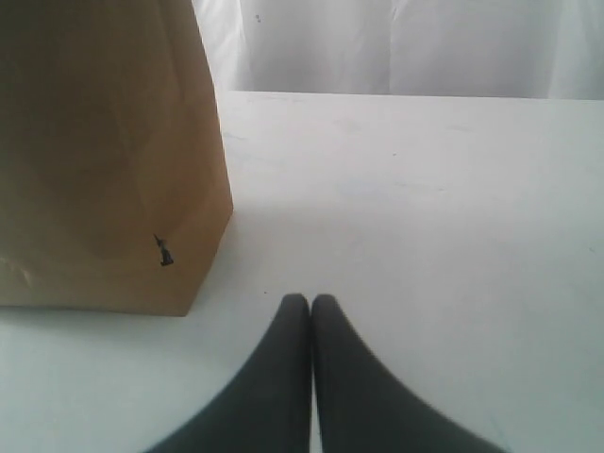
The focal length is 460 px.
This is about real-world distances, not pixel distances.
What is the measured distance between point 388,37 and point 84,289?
0.60 m

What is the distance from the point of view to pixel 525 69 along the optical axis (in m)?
0.72

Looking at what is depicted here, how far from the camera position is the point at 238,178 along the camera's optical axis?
1.694 ft

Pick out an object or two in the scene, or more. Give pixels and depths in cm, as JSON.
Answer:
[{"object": "white curtain", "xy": [377, 41], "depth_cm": 75.5}, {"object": "tabletop", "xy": [425, 208], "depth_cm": 46.3}]

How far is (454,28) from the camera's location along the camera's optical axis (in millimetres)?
714

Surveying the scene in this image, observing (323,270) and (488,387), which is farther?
(323,270)

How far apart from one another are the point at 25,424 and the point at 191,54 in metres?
0.24

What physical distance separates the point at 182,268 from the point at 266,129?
326 mm

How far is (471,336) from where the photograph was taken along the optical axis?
0.33 m

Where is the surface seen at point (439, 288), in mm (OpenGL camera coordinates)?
(109, -64, -366)

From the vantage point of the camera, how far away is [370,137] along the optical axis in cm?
60.4

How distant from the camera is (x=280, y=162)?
54.9 cm

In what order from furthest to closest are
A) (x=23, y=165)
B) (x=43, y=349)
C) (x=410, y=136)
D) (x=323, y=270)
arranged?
(x=410, y=136)
(x=323, y=270)
(x=43, y=349)
(x=23, y=165)

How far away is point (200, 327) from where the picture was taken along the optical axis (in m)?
0.33

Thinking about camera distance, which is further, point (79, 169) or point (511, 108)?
point (511, 108)

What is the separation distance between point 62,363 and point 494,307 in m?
0.30

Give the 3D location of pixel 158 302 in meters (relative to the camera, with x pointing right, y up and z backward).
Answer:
(-0.103, -0.069, -0.336)

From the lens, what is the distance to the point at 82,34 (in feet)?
0.76
